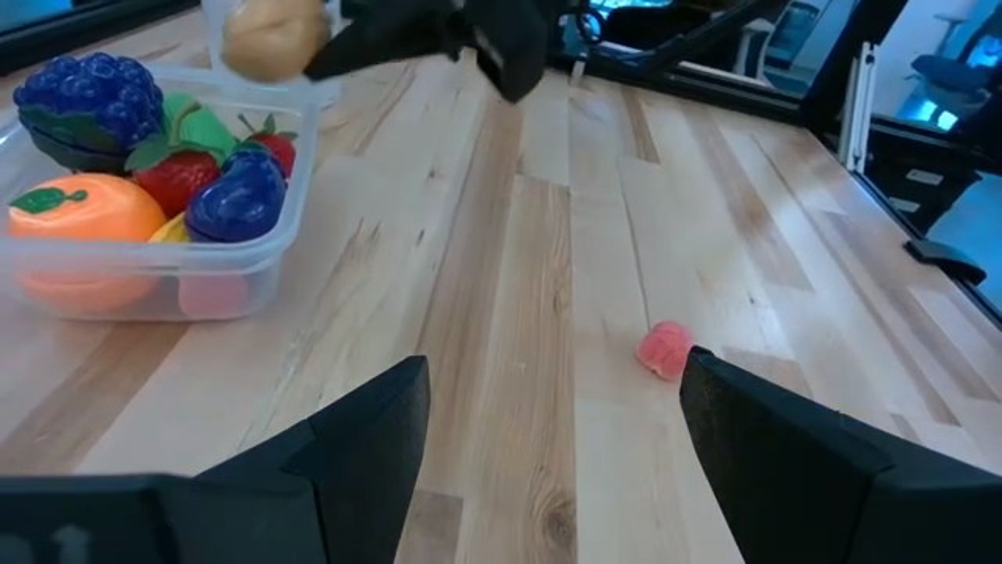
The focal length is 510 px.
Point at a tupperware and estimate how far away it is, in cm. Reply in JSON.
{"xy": [196, 281], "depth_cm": 20.2}
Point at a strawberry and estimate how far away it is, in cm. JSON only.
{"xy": [276, 140], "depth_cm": 26.5}
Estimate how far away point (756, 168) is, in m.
0.508
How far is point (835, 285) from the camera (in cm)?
36.6
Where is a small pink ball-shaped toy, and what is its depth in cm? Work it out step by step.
Pixel: (663, 351)
Endpoints: (652, 371), (682, 326)
Apparent size = sqrt((682 - 652)**2 + (371 - 326)**2) = 54 px
Physical size ~ 2.7 cm
Distance = focal length * physical size / apparent size = 510 * 2.7 / 54 = 25.5 cm
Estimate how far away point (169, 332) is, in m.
0.219
